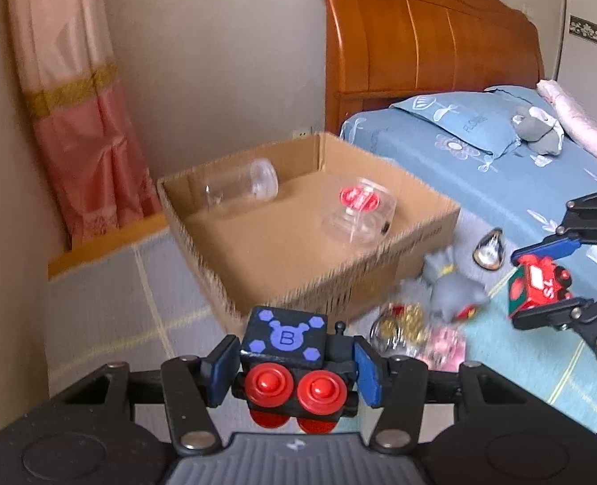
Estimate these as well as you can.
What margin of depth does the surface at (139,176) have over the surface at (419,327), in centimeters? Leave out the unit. 54
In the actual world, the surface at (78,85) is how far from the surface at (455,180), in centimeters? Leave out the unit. 88
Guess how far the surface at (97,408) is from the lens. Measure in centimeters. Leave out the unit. 6
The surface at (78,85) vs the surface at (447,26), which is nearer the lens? surface at (78,85)
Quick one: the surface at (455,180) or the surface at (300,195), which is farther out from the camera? surface at (455,180)
